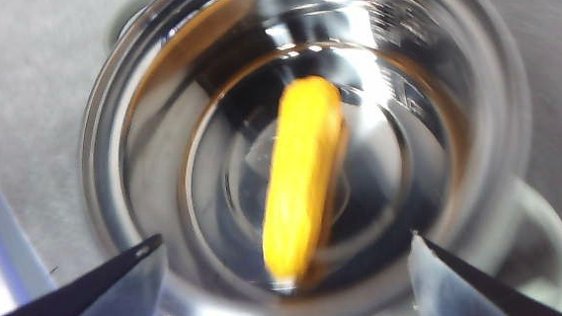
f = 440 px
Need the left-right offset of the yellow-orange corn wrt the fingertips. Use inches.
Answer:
right: 0.4 inches
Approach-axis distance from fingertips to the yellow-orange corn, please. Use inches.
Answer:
about 5.1 inches
